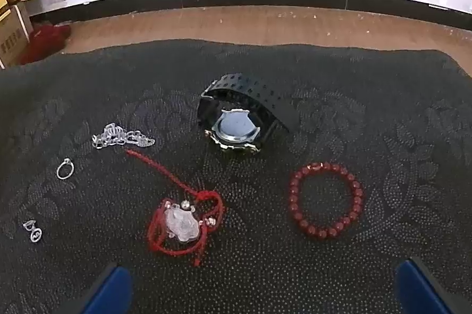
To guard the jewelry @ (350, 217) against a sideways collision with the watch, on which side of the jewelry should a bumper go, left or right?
left

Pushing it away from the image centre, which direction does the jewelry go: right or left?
right

